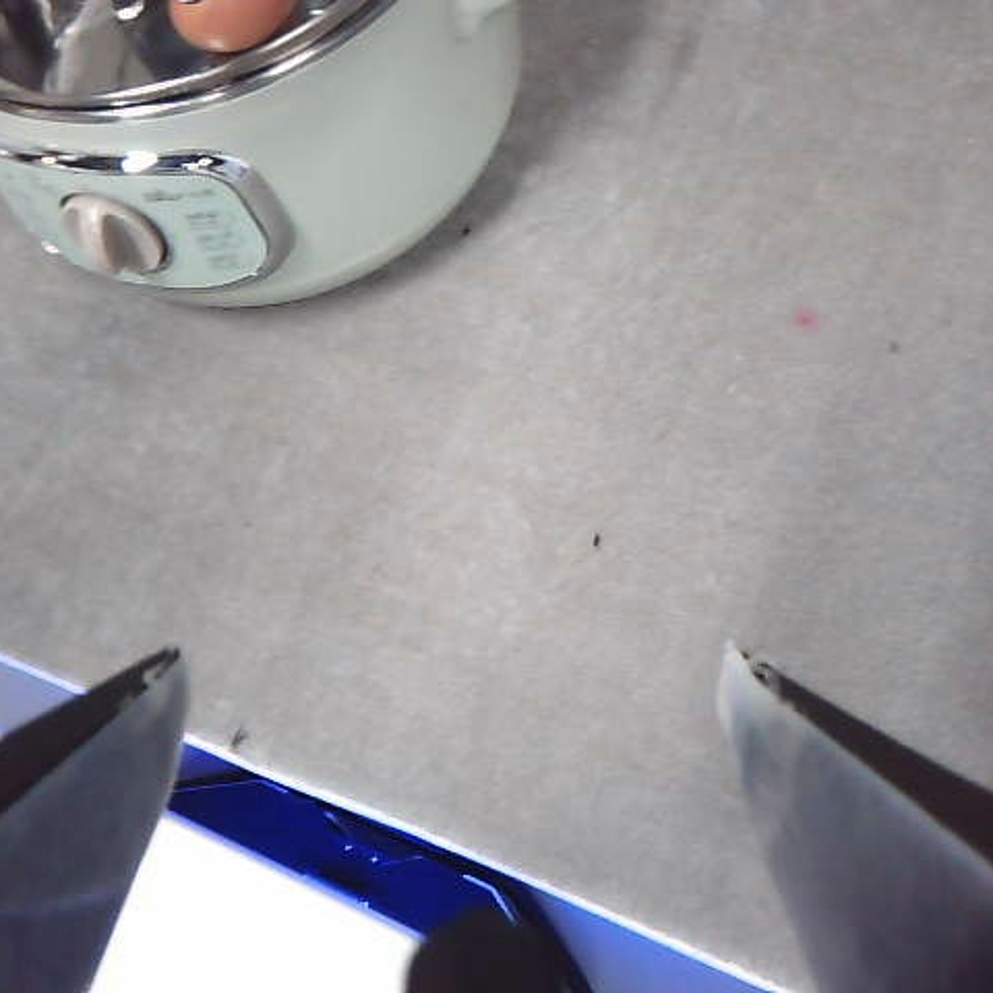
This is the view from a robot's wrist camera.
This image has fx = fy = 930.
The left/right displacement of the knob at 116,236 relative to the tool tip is 0.13 m left.
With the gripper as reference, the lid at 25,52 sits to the left.
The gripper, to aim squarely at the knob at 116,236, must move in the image up.
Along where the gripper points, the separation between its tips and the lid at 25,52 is 0.33 m.
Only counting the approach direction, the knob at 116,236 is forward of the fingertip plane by 0.25 m.
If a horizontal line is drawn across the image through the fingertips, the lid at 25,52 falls above it.
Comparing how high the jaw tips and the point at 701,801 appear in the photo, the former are higher.
